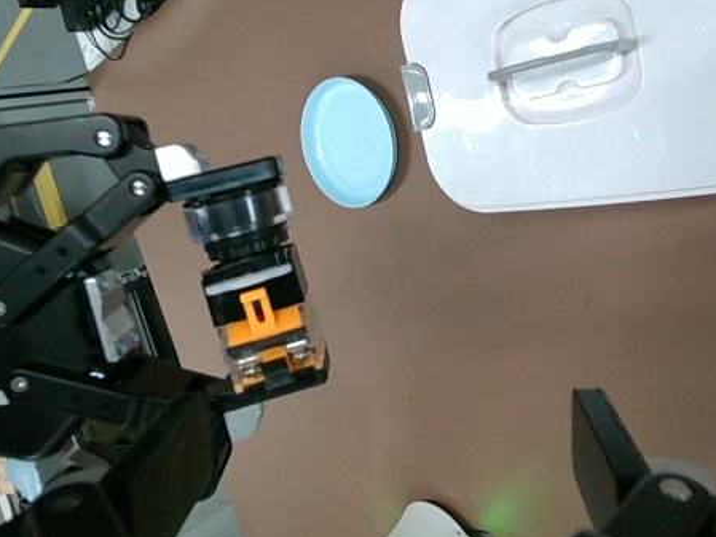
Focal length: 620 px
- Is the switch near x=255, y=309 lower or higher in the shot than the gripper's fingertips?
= Higher
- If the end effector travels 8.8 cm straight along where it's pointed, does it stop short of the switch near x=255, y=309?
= Nope
